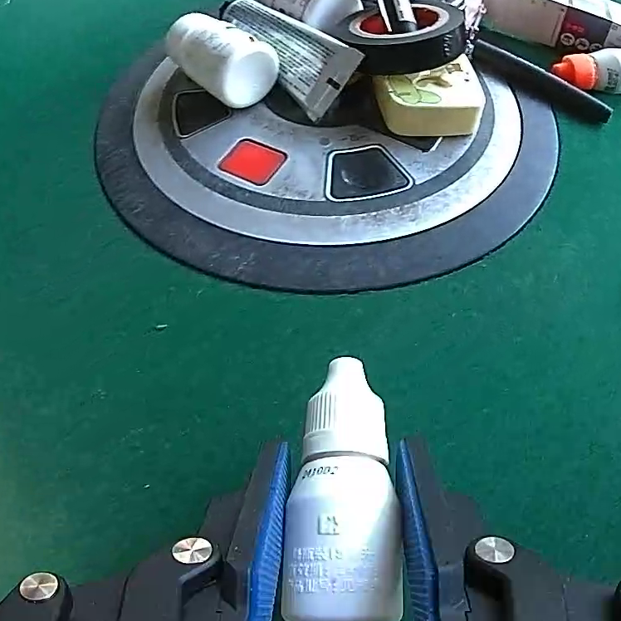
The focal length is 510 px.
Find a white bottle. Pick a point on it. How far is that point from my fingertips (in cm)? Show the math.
Where the fingertips would meet: at (334, 463), depth ≈ 13.1 cm
White bottle: at (342, 511), depth ≈ 10.2 cm
Forward = object depth − fingertip depth = 10.2 − 13.1 = -2.9 cm
Right of the fingertips ≈ 0.2 cm
Down from the fingertips ≈ 0.3 cm
Straight-line distance = √(forward² + right² + down²) = √((-2.9)² + 0.2² + 0.3²) = 2.9 cm
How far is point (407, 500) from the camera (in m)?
0.103
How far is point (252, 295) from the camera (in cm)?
19.1
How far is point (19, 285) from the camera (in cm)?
19.3
